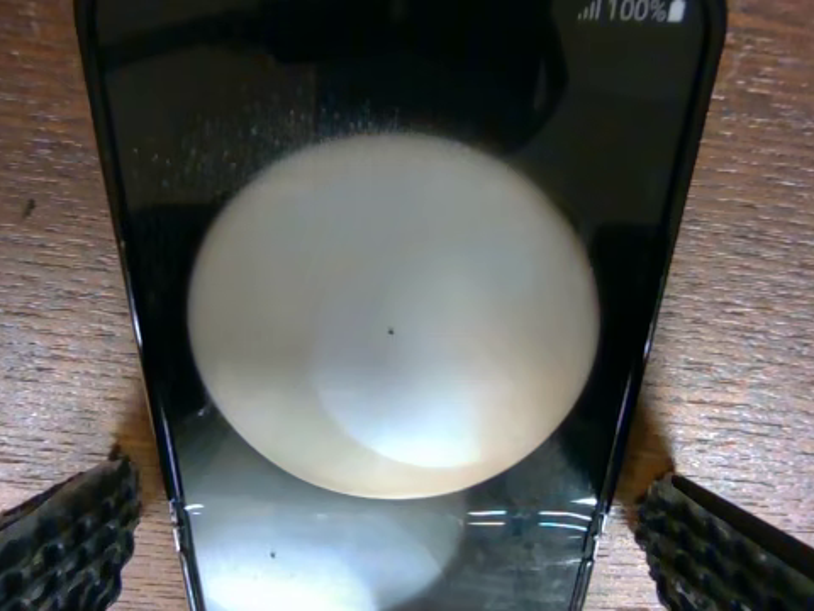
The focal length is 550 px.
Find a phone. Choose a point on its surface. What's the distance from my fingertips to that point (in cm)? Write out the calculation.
Where the fingertips would meet: pixel (396, 501), depth ≈ 9.5 cm
Phone: pixel (563, 84), depth ≈ 6.5 cm
Forward = object depth - fingertip depth = 6.5 - 9.5 = -3.0 cm
Right of the fingertips ≈ 2.0 cm
Down from the fingertips ≈ -6.0 cm
Straight-line distance = sqrt(forward^2 + right^2 + down^2) = sqrt((-3.0)^2 + 2.0^2 + (-6.0)^2) = 7.0 cm
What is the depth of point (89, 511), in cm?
8.2
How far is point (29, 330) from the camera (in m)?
0.085
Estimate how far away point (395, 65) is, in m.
0.064
